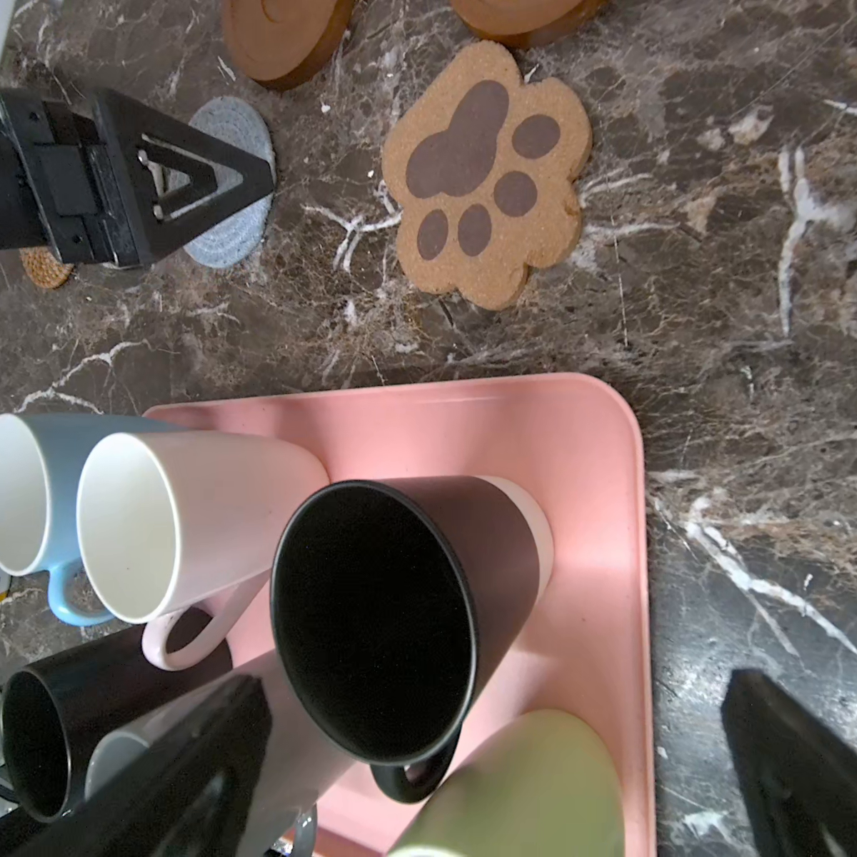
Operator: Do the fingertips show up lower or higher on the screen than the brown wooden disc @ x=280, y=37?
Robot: lower
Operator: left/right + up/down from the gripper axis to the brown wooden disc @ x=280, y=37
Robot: 0.132 m to the left, 0.156 m up
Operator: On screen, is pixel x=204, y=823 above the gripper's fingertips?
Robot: no
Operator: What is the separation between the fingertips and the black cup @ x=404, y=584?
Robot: ~0.148 m
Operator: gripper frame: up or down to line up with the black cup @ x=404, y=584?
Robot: down
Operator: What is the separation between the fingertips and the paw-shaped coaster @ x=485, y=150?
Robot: ~0.237 m
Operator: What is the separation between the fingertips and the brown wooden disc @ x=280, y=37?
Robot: ~0.373 m
